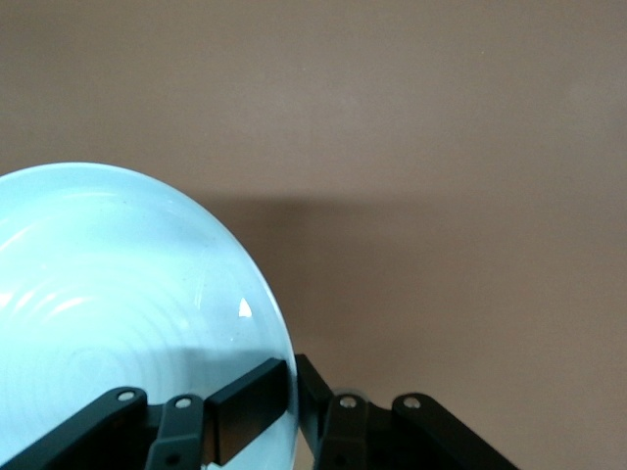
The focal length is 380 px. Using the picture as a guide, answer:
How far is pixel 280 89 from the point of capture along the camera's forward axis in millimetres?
520

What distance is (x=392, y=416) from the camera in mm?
108

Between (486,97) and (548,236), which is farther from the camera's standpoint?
(548,236)

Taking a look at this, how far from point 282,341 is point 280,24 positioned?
480mm

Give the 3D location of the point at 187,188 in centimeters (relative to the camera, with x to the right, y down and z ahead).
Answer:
(-18.6, -7.0, 55.0)

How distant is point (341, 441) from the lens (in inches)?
3.66

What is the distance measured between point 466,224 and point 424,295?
0.409ft

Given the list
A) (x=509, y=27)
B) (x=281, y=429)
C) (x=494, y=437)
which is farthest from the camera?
(x=494, y=437)

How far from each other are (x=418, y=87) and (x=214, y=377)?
0.486 metres

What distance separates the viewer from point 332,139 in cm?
53.5

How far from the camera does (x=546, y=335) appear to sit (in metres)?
0.604

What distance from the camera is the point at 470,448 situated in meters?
0.095

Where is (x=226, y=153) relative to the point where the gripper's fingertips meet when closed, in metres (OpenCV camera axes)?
(-0.116, -0.178, 0.375)

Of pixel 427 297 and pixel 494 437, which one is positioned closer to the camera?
pixel 427 297

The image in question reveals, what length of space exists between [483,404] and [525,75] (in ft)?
1.698

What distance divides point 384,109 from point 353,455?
50.2 cm

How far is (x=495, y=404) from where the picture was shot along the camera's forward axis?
0.632 m

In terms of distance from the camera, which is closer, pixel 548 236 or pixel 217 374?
pixel 217 374

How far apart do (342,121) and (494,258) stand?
30.8 cm

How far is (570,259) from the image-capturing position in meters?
0.576

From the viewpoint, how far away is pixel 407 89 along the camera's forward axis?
52.1 cm

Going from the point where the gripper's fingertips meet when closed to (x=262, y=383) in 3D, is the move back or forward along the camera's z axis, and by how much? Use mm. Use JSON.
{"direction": "back", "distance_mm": 34}

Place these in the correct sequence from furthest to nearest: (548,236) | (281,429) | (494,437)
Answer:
(494,437), (548,236), (281,429)

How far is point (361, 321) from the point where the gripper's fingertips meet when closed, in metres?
0.447

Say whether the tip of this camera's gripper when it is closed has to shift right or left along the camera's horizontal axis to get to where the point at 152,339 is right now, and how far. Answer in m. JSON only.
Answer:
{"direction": "left", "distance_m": 0.056}

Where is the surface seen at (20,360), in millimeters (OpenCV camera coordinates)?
(-118, 50, 150)

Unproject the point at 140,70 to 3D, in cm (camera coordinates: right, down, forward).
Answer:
(-24.0, -22.7, 51.4)
